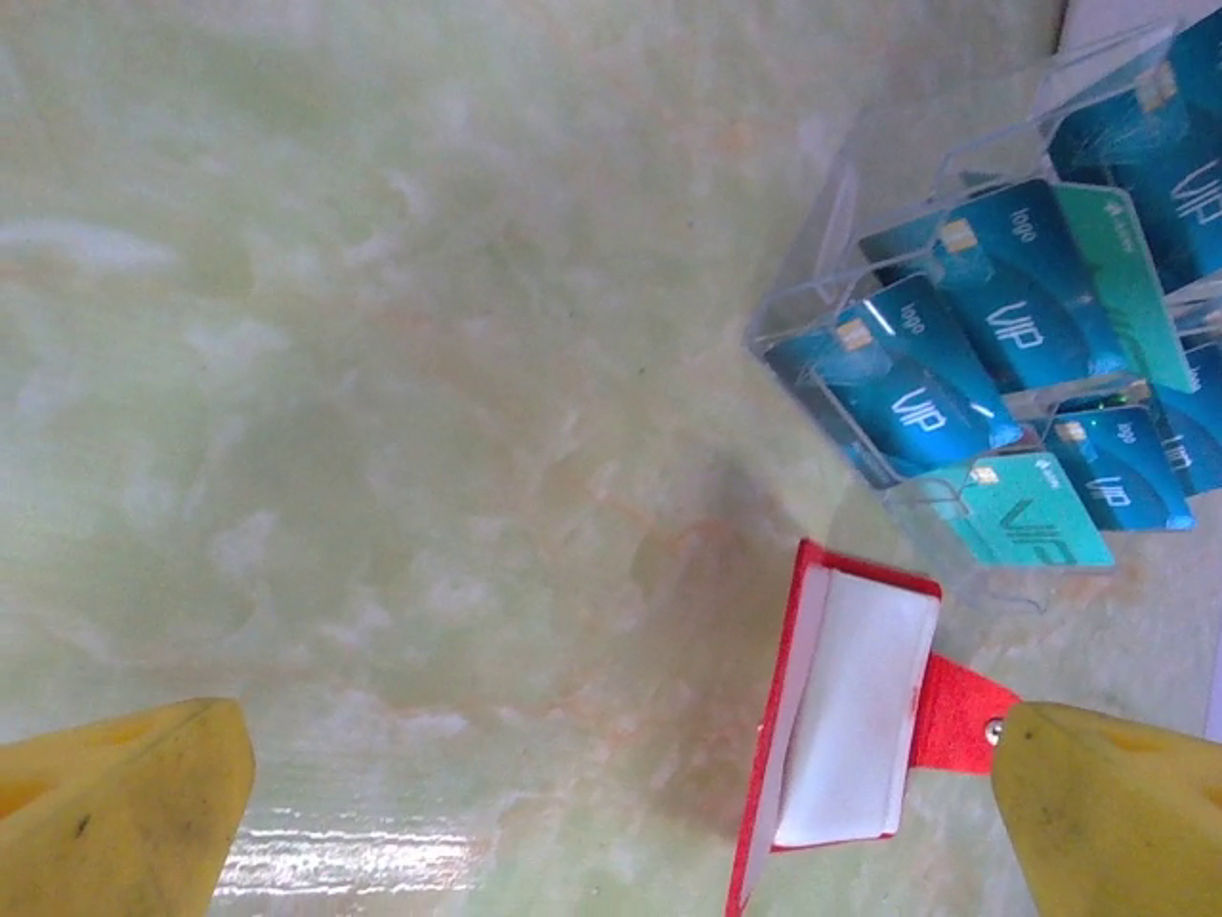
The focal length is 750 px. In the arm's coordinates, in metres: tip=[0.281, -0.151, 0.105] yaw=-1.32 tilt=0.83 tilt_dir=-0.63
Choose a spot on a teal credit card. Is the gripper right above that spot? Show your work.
Teal credit card: at (1020, 514)
Where the gripper would land: (353, 582)
Offset right in the picture ~ 0.257 m
Offset up in the picture ~ 0.004 m
Picture right, in the arm's axes = (cos(yaw), sin(yaw)) = (cos(-1.32), sin(-1.32)) = (0.248, -0.969)
Picture up, in the arm's axes = (-sin(yaw), cos(yaw)) = (0.969, 0.248)
Move = offset right * picture right + offset up * picture up = 0.257 * (0.248, -0.969) + 0.004 * (0.969, 0.248) = (0.068, -0.248) m
Target = tip + move = (0.281, -0.151) + (0.068, -0.248) = (0.349, -0.399) m
Distance to move = sqrt(0.068**2 + (-0.248)**2) = 0.257 m
Lined up (within 0.02 m)? 0.257 >= 0.02, so no
